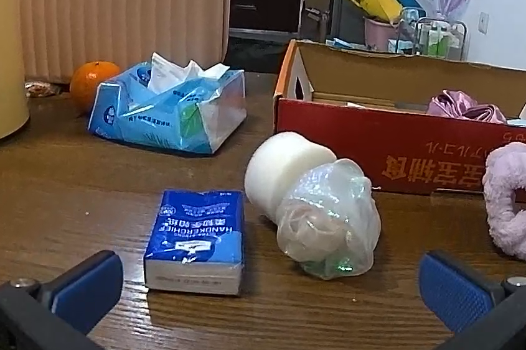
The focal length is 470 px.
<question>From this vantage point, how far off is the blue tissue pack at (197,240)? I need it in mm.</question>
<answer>Roughly 250 millimetres</answer>
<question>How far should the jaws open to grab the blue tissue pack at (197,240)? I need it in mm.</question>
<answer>Roughly 52 millimetres</answer>
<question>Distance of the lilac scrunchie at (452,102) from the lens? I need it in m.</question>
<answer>Roughly 0.464 metres</answer>
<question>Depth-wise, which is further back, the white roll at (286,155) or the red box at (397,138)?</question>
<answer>The red box</answer>
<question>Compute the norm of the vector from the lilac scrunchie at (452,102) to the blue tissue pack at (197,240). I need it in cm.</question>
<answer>Roughly 32.9 centimetres</answer>
